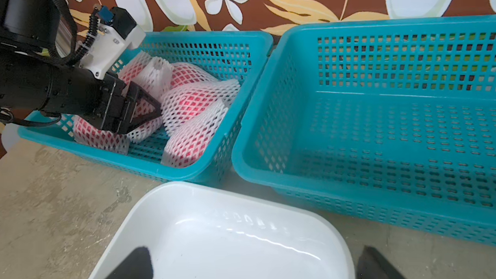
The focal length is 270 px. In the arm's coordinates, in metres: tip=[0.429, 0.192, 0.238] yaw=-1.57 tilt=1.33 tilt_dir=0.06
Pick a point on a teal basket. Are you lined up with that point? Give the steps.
Teal basket: at (467, 129)
Where the gripper would land if lowered vertically: below the picture
Error right in the picture ≈ 0.232 m
Error up in the picture ≈ 0.216 m
Picture right, in the arm's axes = (cos(yaw), sin(yaw)) = (cos(-1.57), sin(-1.57)) = (0.001, -1.000)
Picture up, in the arm's axes = (-sin(yaw), cos(yaw)) = (1.000, 0.001)
Move = error right × picture right + error up × picture up = 0.232 × (0.001, -1.000) + 0.216 × (1.000, 0.001) = (0.216, -0.232) m
Goal = tip + move = (0.429, 0.192) + (0.216, -0.232) = (0.645, -0.040) m
Length of the move = √(0.216² + (-0.232)²) = 0.317 m
Lined up (within 0.02 m)? 0.317 ≥ 0.02, so no
